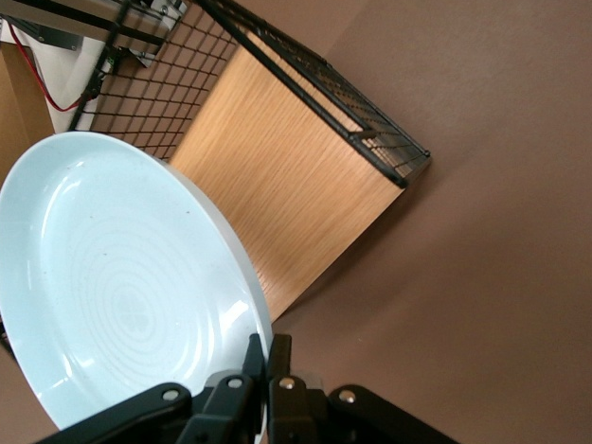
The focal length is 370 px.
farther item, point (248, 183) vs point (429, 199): point (429, 199)
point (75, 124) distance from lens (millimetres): 247
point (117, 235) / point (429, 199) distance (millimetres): 305
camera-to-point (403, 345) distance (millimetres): 426
